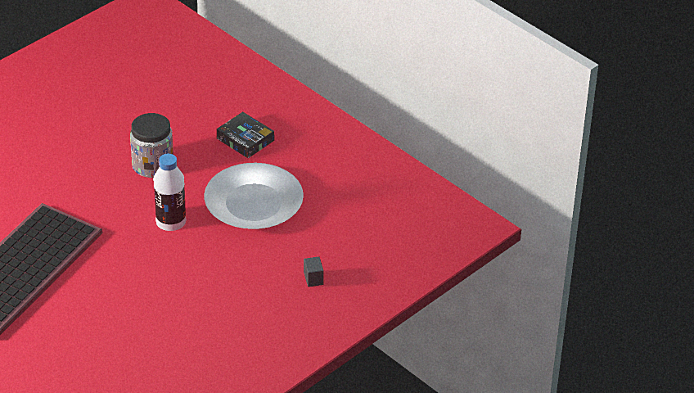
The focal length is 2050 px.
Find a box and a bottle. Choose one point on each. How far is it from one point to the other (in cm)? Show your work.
Box: at (245, 134), depth: about 372.9 cm
Bottle: at (169, 194), depth: about 351.4 cm
Difference across the image: about 16.1 cm
Depth difference = 372.9 - 351.4 = 21.5 cm
Straight-line distance = sqrt(difference across the image^2 + depth difference^2) = sqrt(16.1^2 + 21.5^2) = 26.9 cm
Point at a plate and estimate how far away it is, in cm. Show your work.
Location: (254, 196)
Opposite edges: (205, 196), (303, 196)
Span in the image = 303 - 205 = 98 px
True span: about 17.3 cm
Depth = focal length * true span / span in the image = 2050 * 17.3 / 98 = 361.9 cm
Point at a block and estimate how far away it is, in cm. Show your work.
Location: (313, 271)
Opposite edges: (311, 258), (315, 284)
Span in the image = sqrt((315 - 311)^2 + (284 - 258)^2) = 26 px
True span: about 4.6 cm
Depth = focal length * true span / span in the image = 2050 * 4.6 / 26 = 362.7 cm
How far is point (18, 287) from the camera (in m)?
3.435
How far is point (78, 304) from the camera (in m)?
3.433
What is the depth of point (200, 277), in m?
3.487
